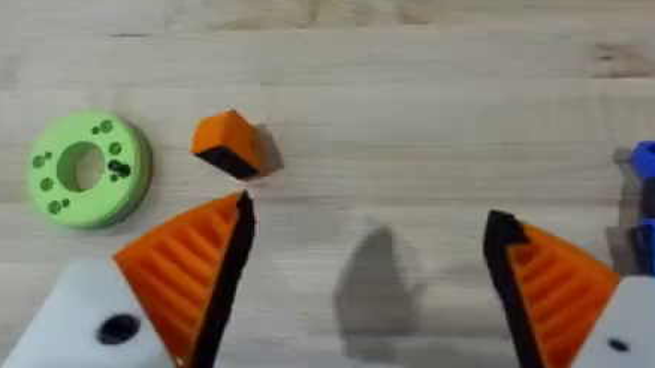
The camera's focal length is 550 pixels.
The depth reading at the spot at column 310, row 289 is 38.4 centimetres.
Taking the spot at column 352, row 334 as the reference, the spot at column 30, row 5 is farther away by 9.7 centimetres.
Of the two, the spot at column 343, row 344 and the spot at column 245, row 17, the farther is the spot at column 245, row 17.
